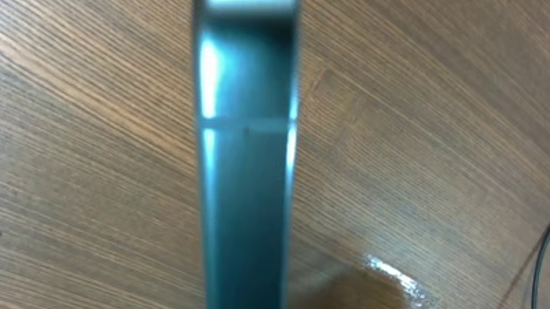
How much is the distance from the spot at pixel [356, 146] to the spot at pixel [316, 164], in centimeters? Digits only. 3.1
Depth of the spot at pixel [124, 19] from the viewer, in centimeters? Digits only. 24.6
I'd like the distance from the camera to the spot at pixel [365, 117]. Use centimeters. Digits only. 30.7
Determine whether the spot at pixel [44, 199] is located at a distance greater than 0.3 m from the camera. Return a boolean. false
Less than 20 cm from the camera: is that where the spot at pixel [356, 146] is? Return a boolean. false
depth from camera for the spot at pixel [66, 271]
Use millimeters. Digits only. 255
